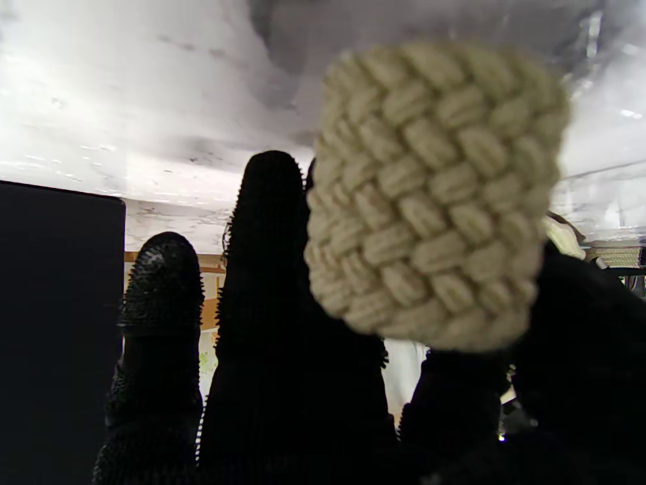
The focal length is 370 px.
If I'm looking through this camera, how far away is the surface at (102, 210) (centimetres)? ~16.6 centimetres
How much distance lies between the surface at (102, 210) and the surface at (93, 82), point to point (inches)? ~4.3 inches
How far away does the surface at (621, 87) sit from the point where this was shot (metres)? ~0.080 metres
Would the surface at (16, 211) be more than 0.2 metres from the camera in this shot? no
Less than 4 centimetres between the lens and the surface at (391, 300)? no
